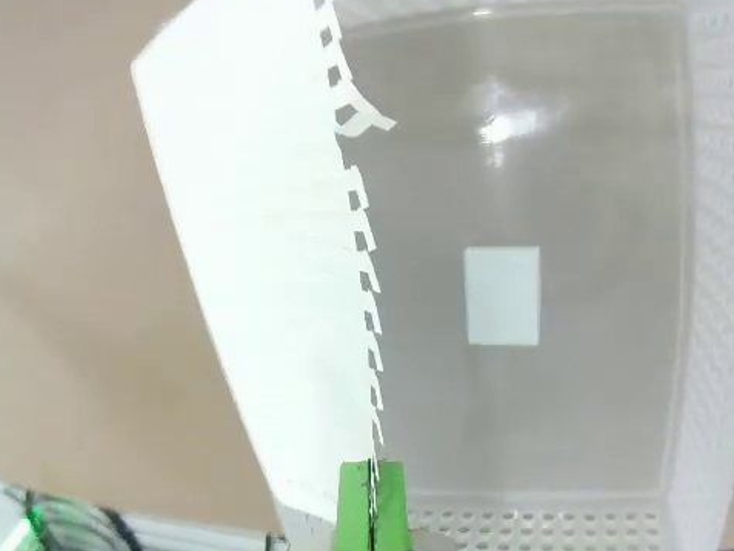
[request] is the small white tag thinner than 8 centimeters across
Answer in JSON.
[reply] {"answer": true}
[request] please estimate depth for the basket
(Unit: cm) Answer in JSON.
[reply] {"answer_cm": 18.5}
